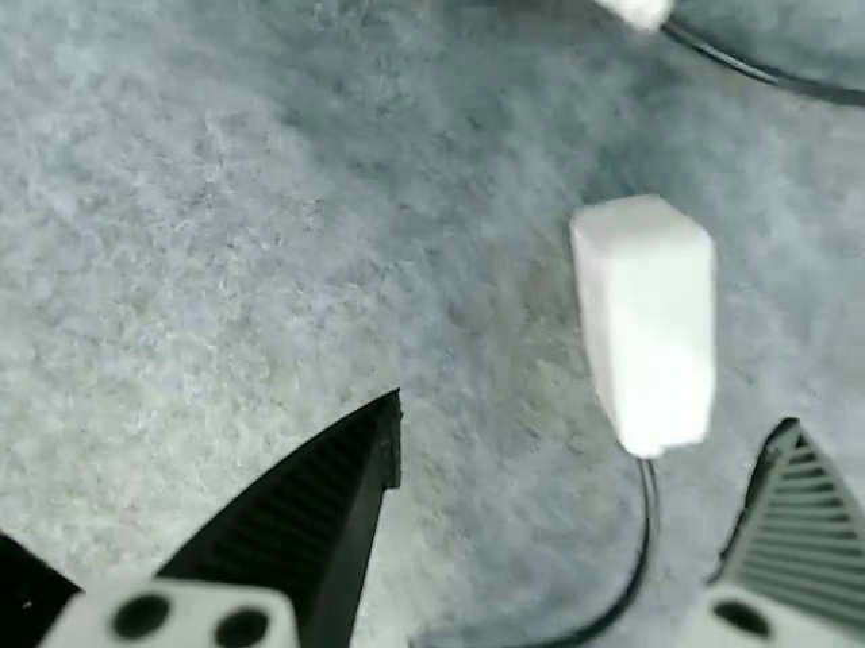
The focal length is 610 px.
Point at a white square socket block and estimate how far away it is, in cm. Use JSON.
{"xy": [644, 257], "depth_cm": 10.8}
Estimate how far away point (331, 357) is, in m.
0.151
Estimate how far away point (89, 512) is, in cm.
16.7
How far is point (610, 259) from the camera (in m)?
0.110
